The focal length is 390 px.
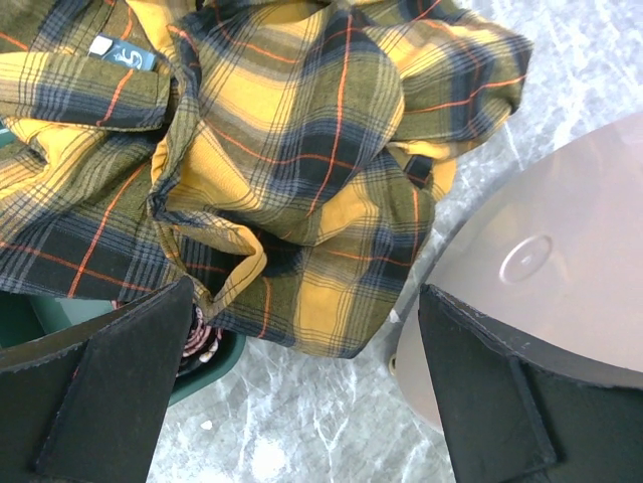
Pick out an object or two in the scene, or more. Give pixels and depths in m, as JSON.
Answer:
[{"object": "cloth", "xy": [300, 151], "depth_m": 0.228}]

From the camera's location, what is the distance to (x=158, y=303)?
0.390 ft

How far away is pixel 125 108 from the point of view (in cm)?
20.9

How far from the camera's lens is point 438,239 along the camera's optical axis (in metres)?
0.375

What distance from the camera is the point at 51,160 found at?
7.63 inches

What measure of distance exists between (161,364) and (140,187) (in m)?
0.123

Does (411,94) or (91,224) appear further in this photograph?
(411,94)

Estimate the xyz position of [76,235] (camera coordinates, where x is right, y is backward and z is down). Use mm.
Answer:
(-127, -204, -4)

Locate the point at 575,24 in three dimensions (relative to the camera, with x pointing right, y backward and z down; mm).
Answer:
(311, -474, -267)

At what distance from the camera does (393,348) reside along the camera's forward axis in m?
0.347

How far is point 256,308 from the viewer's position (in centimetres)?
23.2

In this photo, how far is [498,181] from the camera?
40.6cm

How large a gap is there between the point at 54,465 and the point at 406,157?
0.983 ft

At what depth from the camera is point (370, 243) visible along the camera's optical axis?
0.299 meters

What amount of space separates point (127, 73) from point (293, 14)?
5.68 inches

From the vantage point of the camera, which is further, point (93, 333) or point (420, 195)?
point (420, 195)

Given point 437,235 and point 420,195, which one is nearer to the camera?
point 420,195

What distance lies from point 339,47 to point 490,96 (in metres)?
0.153
